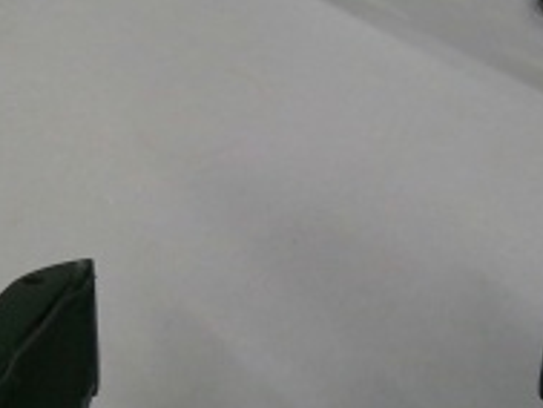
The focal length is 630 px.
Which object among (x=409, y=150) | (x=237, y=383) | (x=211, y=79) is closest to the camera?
(x=237, y=383)

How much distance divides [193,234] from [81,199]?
0.034 m

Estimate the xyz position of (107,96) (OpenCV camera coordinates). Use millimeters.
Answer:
(-51, -33, 194)

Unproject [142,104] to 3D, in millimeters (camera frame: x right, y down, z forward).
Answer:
(-39, -30, 190)

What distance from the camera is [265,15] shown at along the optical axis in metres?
0.215

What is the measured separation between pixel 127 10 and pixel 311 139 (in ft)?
0.307

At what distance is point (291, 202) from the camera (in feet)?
0.528

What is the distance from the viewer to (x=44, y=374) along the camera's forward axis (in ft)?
0.240

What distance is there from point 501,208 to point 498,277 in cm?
2.1

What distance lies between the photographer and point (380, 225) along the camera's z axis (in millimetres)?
154

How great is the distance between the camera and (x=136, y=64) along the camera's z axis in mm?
204

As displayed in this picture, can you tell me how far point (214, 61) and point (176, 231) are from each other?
0.223 ft

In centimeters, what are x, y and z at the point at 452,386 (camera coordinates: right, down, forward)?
(3.7, 3.7, 12.6)

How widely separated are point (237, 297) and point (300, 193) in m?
0.034

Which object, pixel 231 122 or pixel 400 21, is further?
pixel 400 21

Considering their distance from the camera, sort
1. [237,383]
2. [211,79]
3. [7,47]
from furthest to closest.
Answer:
[7,47], [211,79], [237,383]

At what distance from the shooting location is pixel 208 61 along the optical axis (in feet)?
0.661

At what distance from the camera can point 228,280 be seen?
147 millimetres

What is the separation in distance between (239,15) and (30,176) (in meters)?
0.090

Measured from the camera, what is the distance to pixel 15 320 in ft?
0.240

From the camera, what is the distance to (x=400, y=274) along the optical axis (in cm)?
14.5

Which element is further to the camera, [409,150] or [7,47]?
[7,47]

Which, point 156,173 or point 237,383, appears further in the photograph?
point 156,173
